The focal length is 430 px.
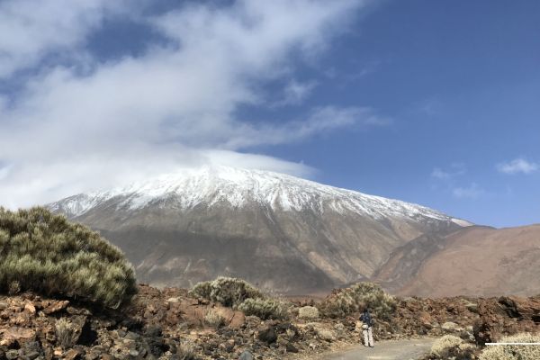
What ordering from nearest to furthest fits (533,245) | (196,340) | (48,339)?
(48,339) → (196,340) → (533,245)

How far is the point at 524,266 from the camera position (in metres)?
62.1

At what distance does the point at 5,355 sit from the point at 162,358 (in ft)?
9.82

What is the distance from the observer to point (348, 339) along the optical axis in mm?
16125

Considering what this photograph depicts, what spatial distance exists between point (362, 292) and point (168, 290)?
1033 cm

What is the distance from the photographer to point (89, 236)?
38.2 feet

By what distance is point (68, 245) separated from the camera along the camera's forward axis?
10500 millimetres

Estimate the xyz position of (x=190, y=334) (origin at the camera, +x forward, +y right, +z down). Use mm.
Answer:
(11195, -2076, 4024)

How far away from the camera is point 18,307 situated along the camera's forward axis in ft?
25.9

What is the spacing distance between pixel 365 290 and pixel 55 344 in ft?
61.4

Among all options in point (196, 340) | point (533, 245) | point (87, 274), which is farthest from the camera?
point (533, 245)

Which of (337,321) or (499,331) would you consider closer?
(499,331)

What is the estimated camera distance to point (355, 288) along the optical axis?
23.9 metres

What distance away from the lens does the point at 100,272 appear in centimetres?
969

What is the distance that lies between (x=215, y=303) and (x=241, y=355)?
5.24 meters

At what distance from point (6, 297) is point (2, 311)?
0.56 m

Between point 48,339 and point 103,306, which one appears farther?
point 103,306

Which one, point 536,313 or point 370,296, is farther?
point 370,296

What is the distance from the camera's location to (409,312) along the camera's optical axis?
849 inches

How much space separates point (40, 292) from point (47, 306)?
621mm

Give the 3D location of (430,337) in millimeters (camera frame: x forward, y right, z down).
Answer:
(18016, 6739, 6588)

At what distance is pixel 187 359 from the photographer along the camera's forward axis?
29.6ft

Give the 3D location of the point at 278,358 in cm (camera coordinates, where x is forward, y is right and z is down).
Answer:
(1134, 23, 472)
